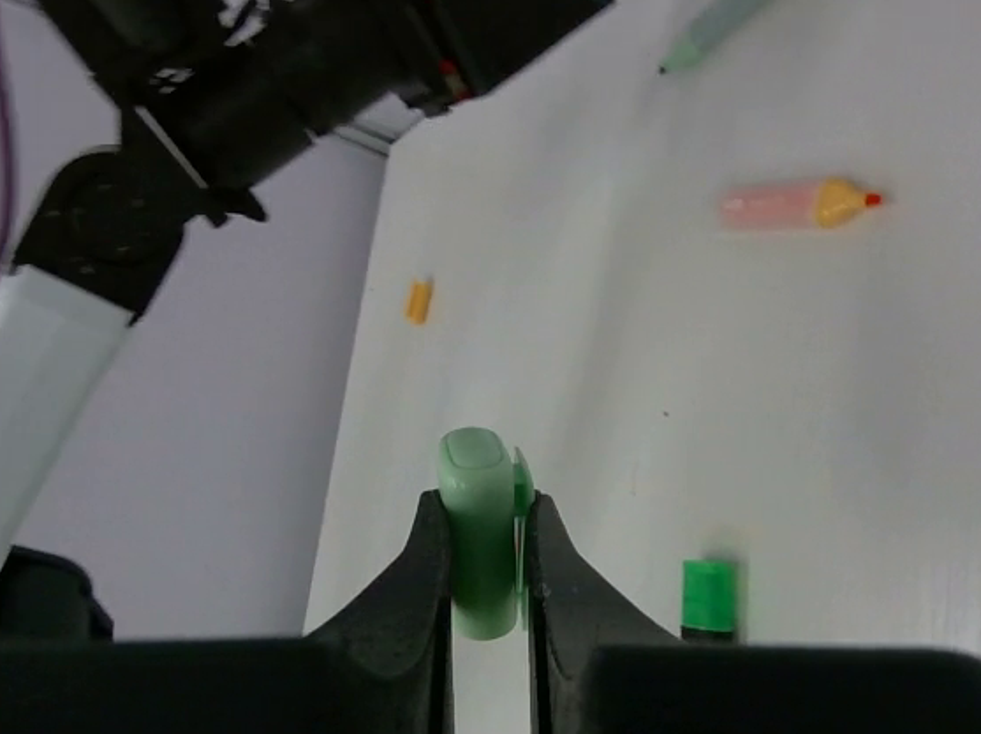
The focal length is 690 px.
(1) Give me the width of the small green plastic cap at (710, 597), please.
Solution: 0.024 meters
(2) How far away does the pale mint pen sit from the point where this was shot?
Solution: 0.414 meters
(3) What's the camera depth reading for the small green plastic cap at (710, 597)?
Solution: 0.326 meters
